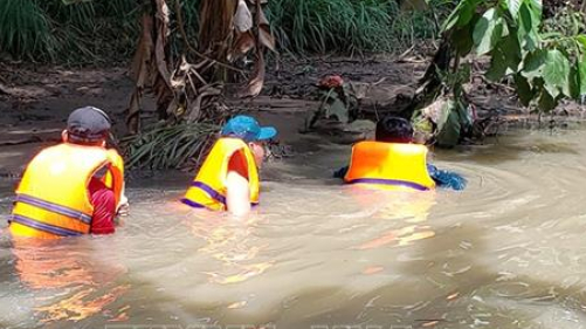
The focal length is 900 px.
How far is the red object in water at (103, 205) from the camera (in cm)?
494.7
